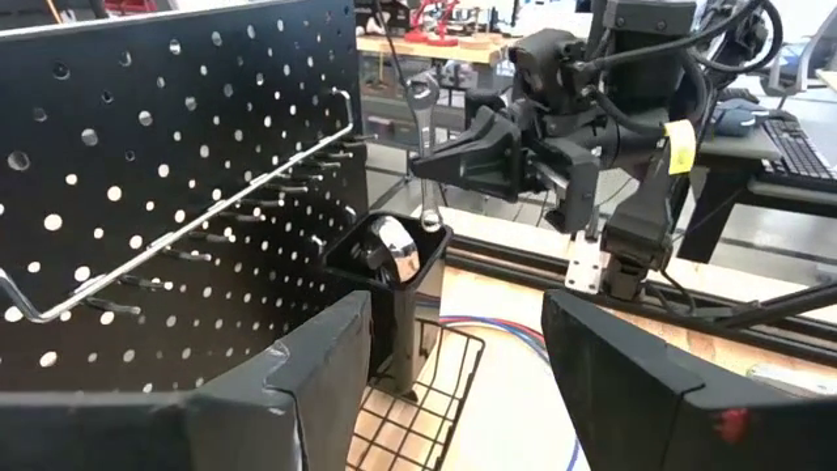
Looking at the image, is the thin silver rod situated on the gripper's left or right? left
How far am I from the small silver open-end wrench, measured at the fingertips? approximately 24.5 cm
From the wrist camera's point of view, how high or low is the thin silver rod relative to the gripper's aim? 2.4 cm down
